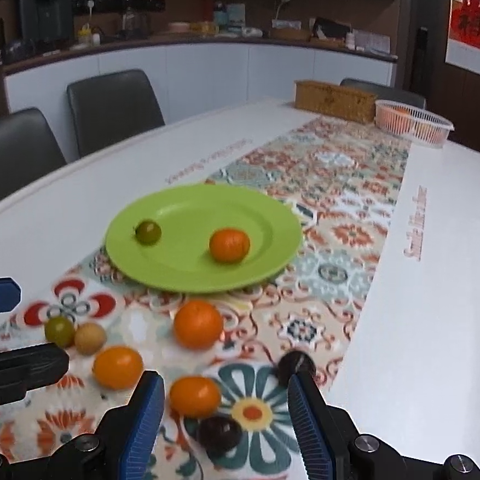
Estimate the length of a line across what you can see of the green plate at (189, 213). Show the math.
Physical size: about 21.6 cm
Opposite edges: (105, 238), (301, 238)
Size in pixels = 301 - 105 = 196 px
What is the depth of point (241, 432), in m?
0.201
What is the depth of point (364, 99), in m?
0.853
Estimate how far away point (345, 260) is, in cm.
36.3
